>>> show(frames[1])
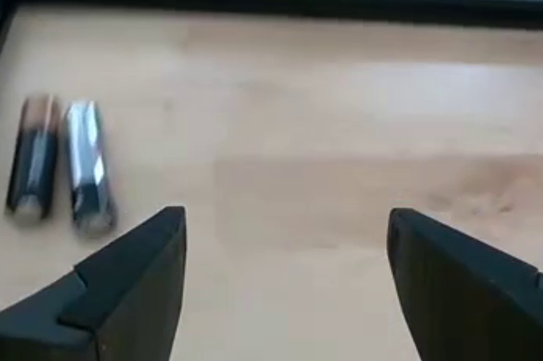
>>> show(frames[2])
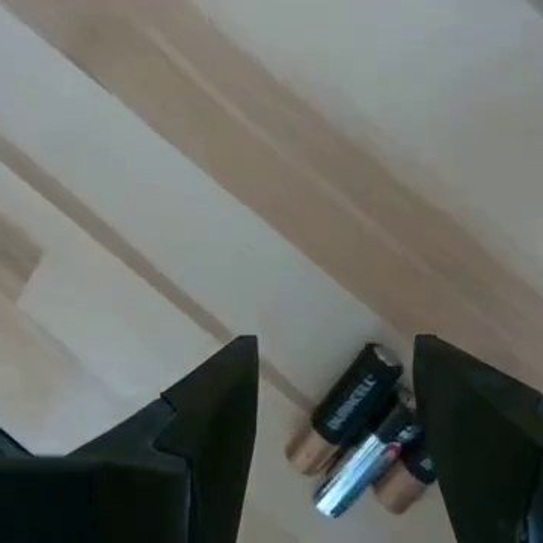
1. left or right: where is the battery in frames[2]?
right
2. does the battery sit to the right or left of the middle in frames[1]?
left
